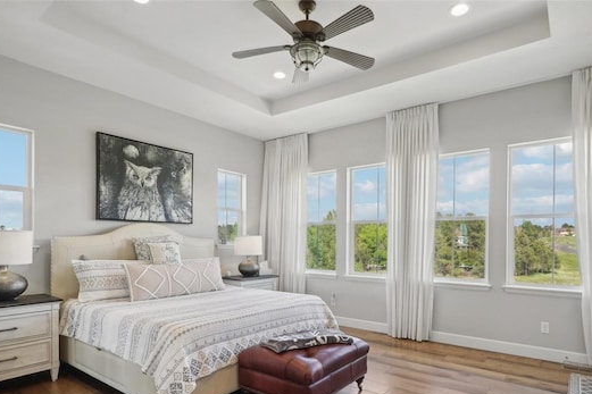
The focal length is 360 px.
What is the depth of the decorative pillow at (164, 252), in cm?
394.3
